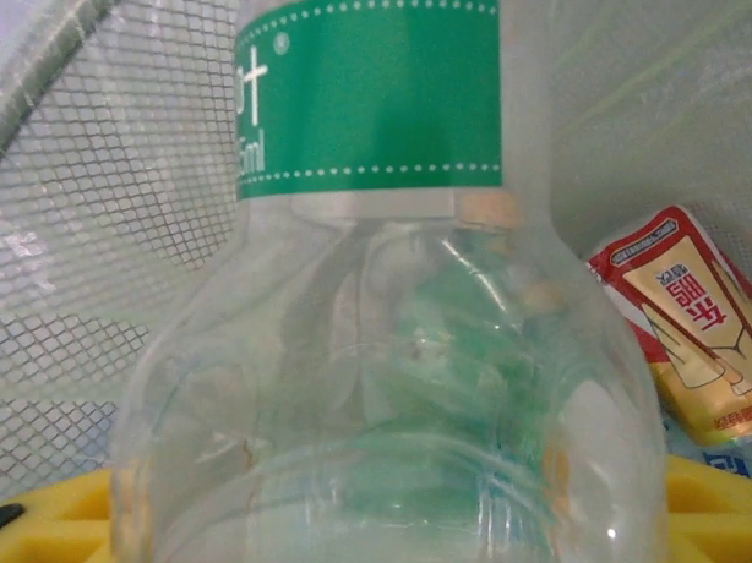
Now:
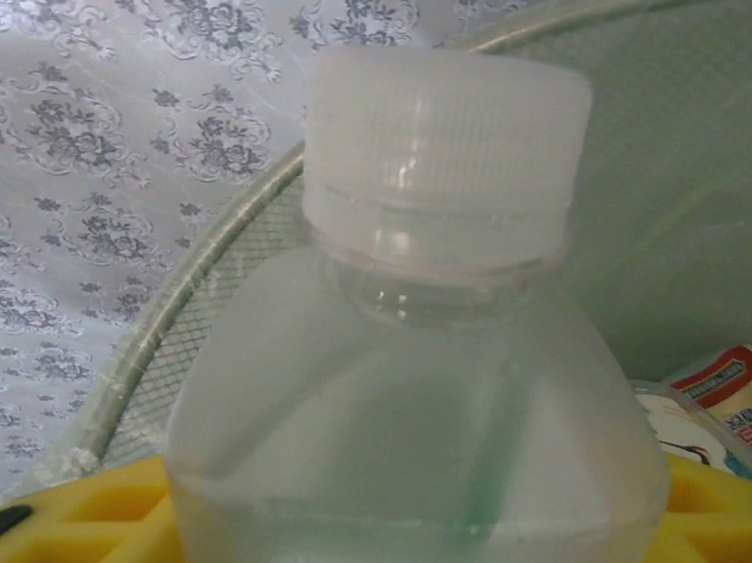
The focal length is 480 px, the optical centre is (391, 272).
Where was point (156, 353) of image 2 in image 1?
[22, 129]
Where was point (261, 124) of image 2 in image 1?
out of view
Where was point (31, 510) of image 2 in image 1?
on the gripper
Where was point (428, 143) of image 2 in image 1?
out of view
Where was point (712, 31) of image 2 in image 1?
out of view
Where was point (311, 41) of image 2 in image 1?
out of view
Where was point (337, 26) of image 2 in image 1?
out of view
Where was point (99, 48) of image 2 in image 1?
out of view
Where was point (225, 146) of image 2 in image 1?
out of view
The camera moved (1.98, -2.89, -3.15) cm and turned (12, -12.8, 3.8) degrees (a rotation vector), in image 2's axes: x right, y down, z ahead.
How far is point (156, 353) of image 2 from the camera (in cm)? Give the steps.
Same point in image 1: (22, 129)
Lens distortion: small
Corrected for the turn = (22, 129) rotated by (-12, 12.8, -3.8) degrees = (174, 262)
Parallax in y = 262 - 353 = -91 px
Pixels from centre = 262 - 272 = -10 px
Depth = (focal length * move down - pixels from centre * move ahead) / parallax = (480 * (-2.89) - (-10) * (-3.15)) / (-91) = (-1387.2 - 31.5) / (-91) = -1418.7 / (-91) = 15.6 cm
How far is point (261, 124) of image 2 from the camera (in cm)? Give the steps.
Same point in image 1: out of view, so can't triangulate
Estimated depth: about 30.4 cm
